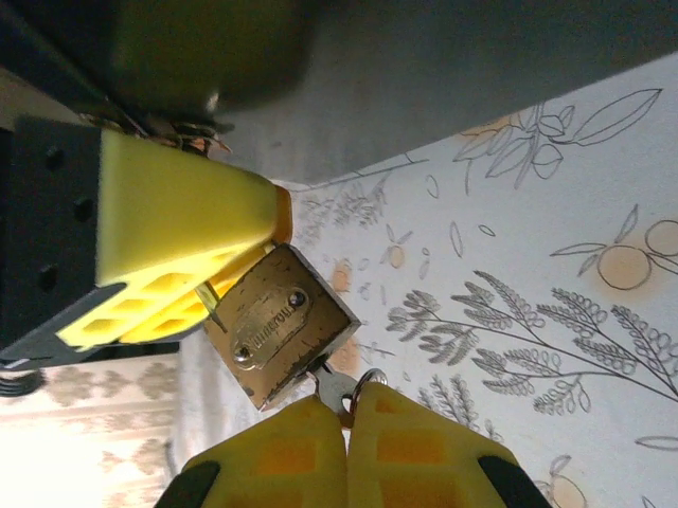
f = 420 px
The gripper backs away from the padlock by moving to the right.
camera-frame move from the padlock near (277, 328) to the key near (336, 388): 1.3 centimetres right, 1.2 centimetres down and 0.3 centimetres back
